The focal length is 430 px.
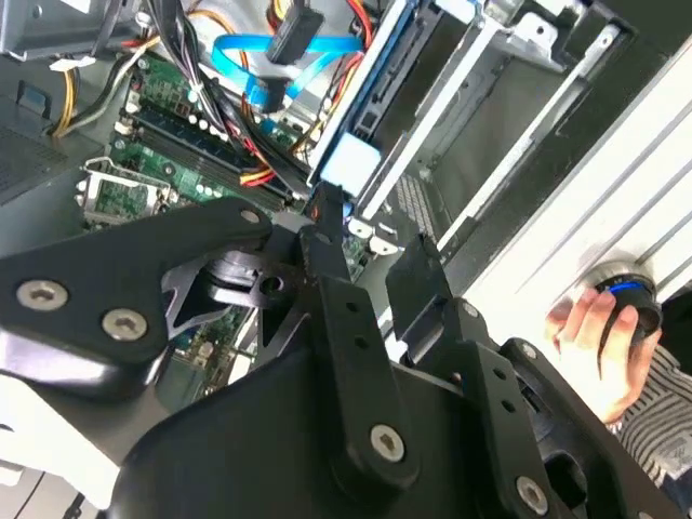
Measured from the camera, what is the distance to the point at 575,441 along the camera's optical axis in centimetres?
9.3

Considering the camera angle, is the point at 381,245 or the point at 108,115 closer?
the point at 381,245

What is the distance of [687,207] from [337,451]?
0.457 m

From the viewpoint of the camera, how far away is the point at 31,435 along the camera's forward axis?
2.53 inches

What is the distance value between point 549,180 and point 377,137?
0.083m

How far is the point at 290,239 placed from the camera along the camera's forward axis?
120mm

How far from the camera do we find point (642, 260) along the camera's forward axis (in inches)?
16.37

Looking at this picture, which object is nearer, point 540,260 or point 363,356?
point 363,356

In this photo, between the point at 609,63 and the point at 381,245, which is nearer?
the point at 609,63

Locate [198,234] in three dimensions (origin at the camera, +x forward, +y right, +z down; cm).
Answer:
(9.2, -3.1, -0.5)

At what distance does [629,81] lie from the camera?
0.570 ft

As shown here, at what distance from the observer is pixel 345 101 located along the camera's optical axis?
0.209 meters

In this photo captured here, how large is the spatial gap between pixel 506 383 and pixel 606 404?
43.1 centimetres

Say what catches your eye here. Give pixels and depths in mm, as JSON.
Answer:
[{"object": "round button", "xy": [627, 295], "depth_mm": 392}]

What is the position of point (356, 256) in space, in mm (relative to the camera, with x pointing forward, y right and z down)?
(402, 12, -1)

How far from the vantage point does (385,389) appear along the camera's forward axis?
0.238 feet

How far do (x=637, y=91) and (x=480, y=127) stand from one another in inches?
5.57

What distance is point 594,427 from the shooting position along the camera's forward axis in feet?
0.312
